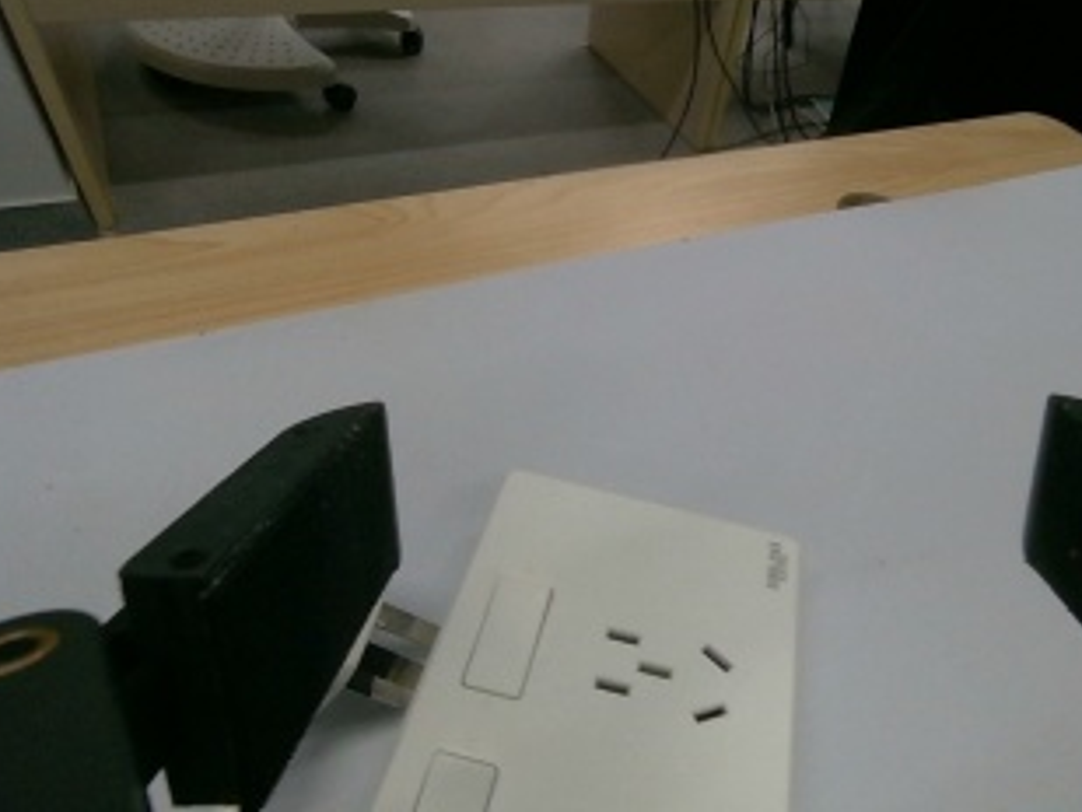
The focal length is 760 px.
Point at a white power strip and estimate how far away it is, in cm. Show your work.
Location: (607, 698)
Opposite edges: (438, 641), (791, 653)
Size in the image = sqrt((791 - 438)**2 + (653 - 641)**2) = 353 px
True size ~ 8.6 cm
Distance = focal length * true size / size in the image = 760 * 8.6 / 353 = 18.5 cm
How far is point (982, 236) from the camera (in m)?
0.39
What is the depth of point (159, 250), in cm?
32.3
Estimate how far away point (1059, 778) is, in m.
0.20
